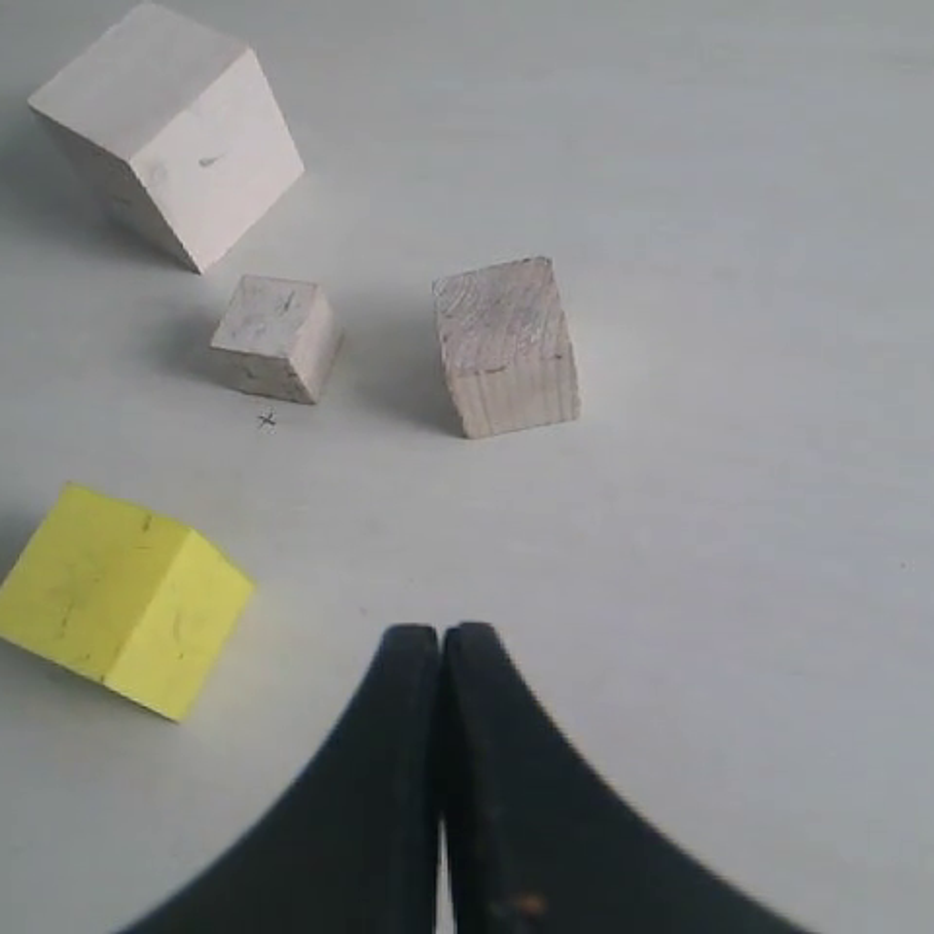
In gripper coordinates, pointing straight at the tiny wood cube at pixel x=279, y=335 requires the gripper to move down.
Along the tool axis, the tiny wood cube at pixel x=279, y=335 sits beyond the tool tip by 29.0 cm.
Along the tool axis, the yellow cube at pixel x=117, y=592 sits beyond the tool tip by 19.8 cm.
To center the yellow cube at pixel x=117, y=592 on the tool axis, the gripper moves 10.8 cm left and 9.8 cm down.
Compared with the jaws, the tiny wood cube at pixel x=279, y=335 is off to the left.
